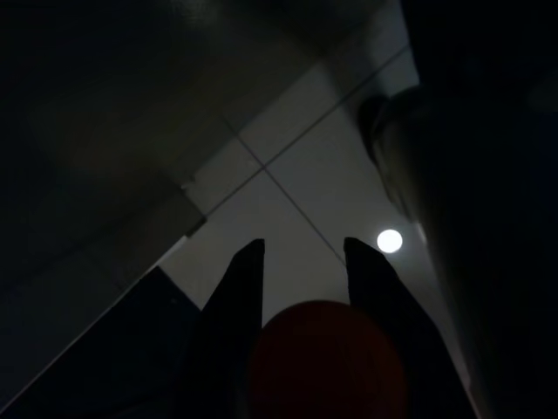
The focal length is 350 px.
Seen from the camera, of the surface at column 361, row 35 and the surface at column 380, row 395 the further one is the surface at column 361, row 35.
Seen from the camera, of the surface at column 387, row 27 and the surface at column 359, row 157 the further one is the surface at column 359, row 157.
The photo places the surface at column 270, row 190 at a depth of 27 inches.
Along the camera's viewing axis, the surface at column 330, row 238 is 27 inches out.
